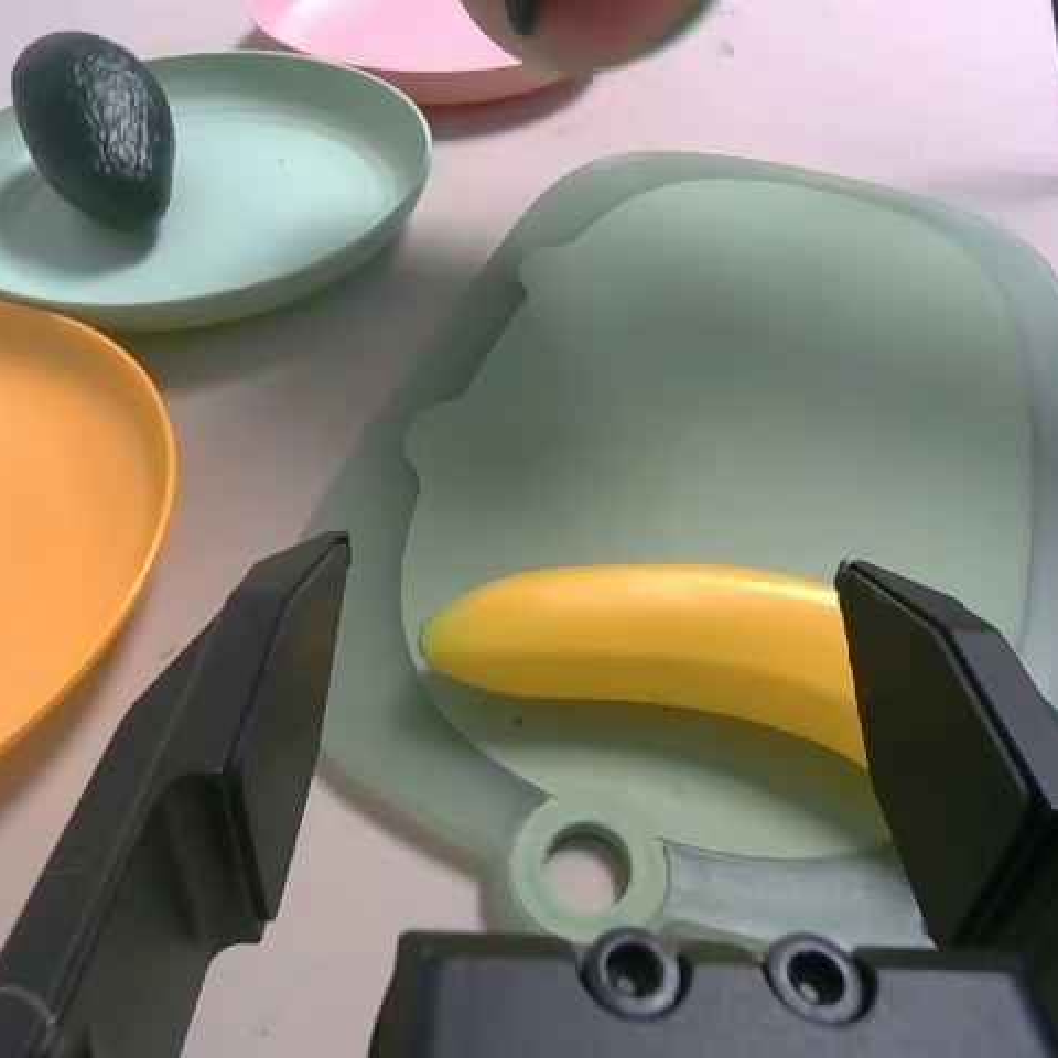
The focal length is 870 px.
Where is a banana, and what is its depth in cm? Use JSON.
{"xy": [730, 640], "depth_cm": 19.6}
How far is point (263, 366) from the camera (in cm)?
30.5
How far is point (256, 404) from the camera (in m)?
0.293
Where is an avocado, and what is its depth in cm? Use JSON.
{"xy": [89, 104], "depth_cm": 33.0}
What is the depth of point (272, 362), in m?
0.306
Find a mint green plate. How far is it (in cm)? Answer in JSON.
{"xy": [305, 155], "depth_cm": 38.4}
